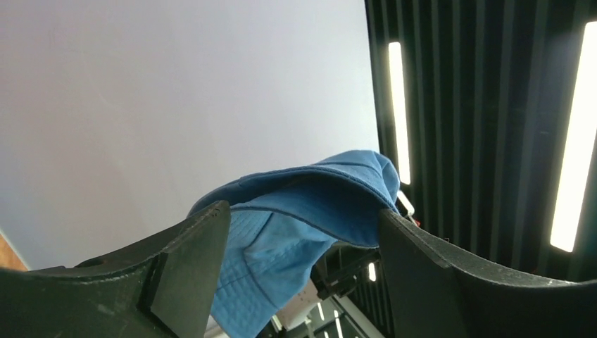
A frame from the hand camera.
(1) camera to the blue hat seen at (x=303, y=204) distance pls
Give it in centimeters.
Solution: 14.8
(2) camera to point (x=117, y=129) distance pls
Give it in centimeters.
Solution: 65.8
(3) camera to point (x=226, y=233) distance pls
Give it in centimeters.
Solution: 14.4
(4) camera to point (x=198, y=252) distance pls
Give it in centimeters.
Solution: 10.6
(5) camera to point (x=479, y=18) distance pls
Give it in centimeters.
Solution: 175.6
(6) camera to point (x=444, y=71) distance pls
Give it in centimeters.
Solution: 213.7
